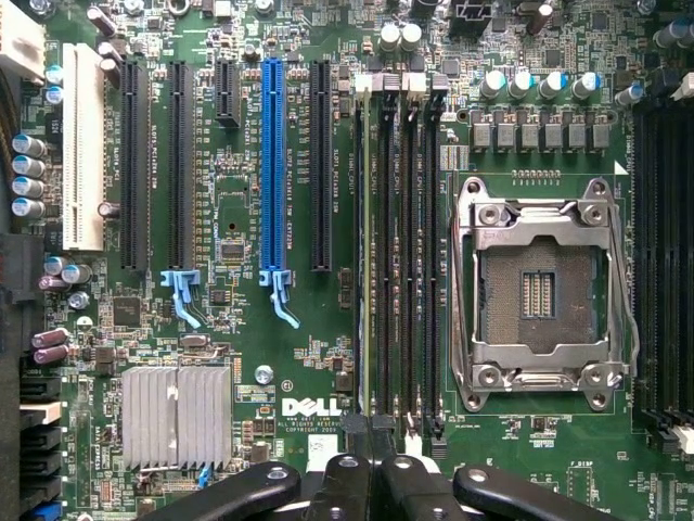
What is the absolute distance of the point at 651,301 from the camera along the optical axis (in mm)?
189

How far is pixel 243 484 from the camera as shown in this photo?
0.276ft

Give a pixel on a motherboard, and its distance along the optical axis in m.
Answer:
(249,326), 0.192 m

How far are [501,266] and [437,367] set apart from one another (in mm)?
53

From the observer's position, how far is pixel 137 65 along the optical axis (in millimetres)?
182

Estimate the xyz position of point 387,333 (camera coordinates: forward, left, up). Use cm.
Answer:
(19.0, -1.8, -3.0)

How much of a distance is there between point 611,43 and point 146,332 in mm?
248

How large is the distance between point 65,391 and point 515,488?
194 mm

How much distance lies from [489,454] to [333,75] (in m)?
0.18

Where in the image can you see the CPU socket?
[539, 295]

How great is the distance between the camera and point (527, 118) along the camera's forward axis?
19.1 cm

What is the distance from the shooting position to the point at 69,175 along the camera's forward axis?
17.8 centimetres

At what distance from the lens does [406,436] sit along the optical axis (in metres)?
0.18

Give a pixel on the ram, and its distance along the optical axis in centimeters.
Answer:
(364,261), 19.0 centimeters

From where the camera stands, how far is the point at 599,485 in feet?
0.63

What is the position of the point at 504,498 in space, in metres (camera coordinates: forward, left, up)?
(0.082, -0.031, -0.045)

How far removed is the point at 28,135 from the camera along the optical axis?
192 mm
